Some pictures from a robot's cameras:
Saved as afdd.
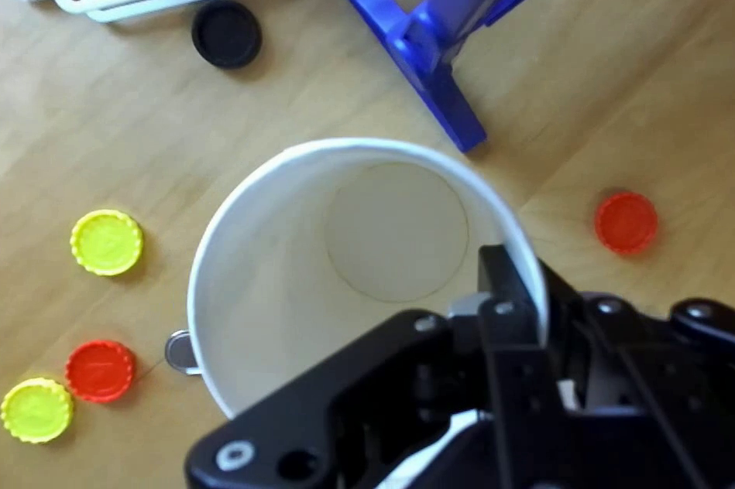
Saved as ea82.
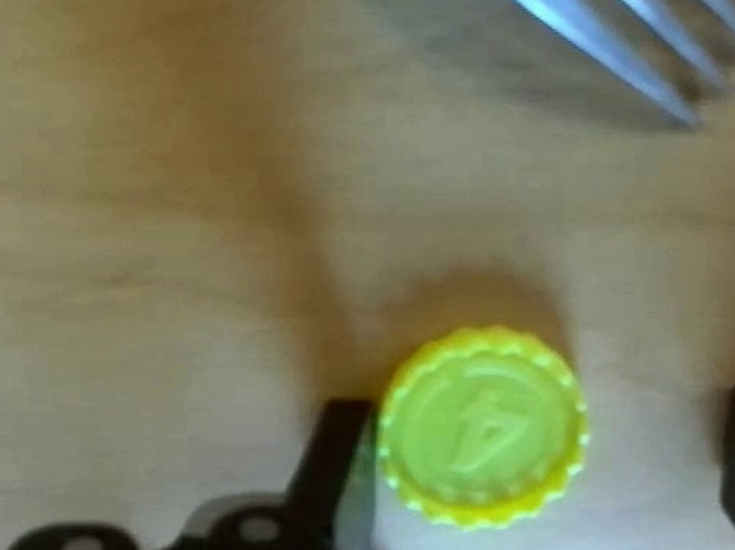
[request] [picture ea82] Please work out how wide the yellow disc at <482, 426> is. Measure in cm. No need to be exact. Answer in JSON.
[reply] {"value_cm": 3}
